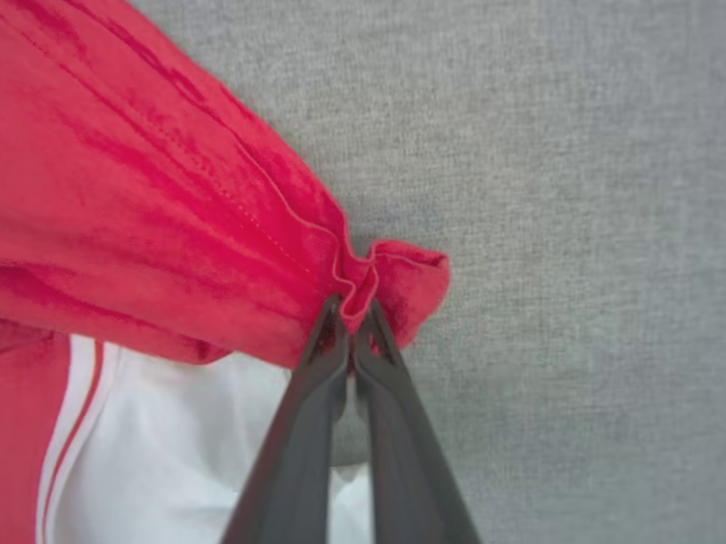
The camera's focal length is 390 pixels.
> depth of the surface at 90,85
around 10.0 centimetres
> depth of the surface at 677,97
around 11.1 centimetres
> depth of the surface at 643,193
around 11.5 centimetres
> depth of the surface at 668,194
around 11.5 centimetres
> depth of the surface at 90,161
around 10.2 centimetres
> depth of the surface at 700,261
around 12.0 centimetres
